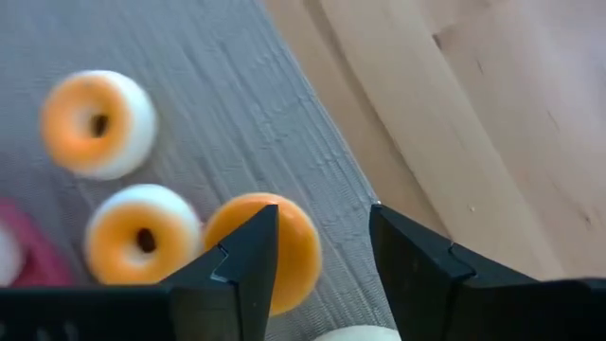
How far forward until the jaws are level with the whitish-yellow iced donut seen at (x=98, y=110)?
4 centimeters.
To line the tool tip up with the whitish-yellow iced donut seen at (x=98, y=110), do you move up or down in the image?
Up.
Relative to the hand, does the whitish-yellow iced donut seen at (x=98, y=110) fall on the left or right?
Left.
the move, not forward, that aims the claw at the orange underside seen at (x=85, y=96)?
10 centimeters to the left, then 4 centimeters up.
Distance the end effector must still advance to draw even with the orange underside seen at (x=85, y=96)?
4 centimeters.
